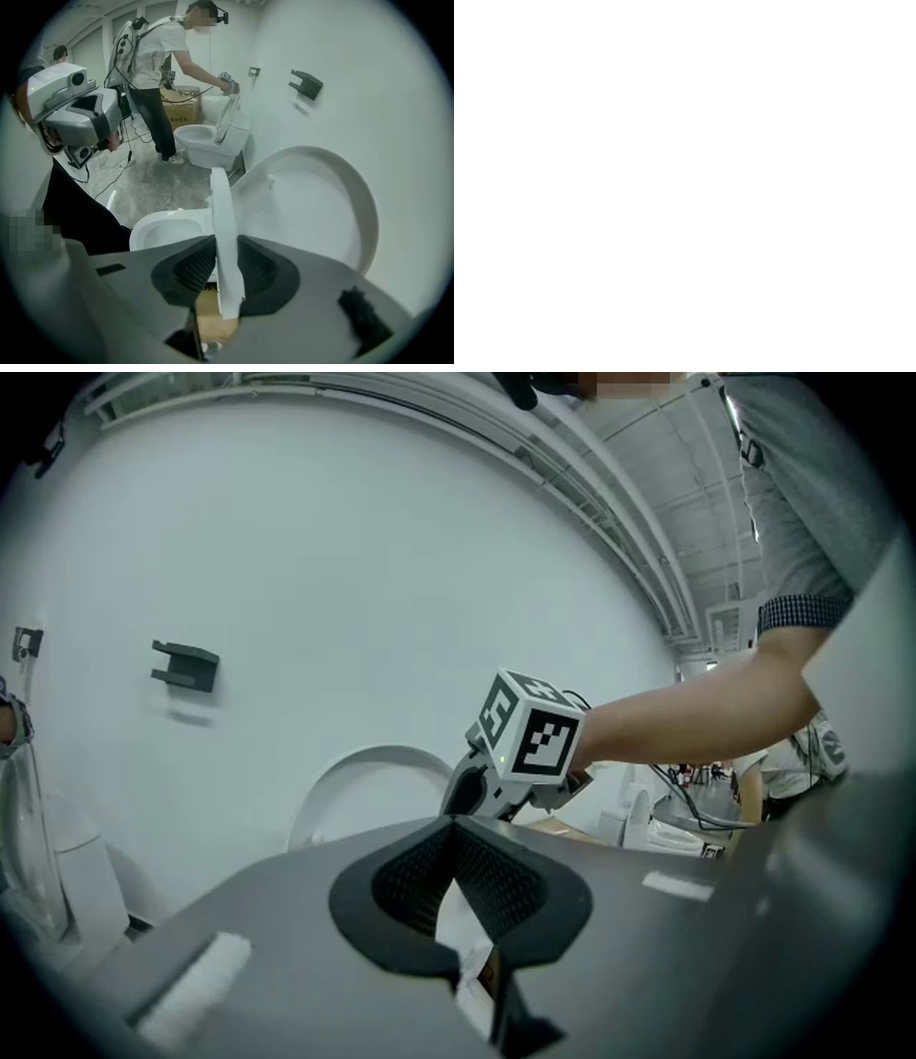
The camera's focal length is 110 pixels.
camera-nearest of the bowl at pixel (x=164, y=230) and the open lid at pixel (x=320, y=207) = open lid
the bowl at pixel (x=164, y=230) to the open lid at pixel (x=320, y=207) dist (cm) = 71
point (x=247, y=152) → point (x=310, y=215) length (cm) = 115
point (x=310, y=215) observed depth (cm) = 16
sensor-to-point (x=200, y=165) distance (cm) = 125
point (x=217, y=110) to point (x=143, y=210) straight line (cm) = 187
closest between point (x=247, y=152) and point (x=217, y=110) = point (x=247, y=152)
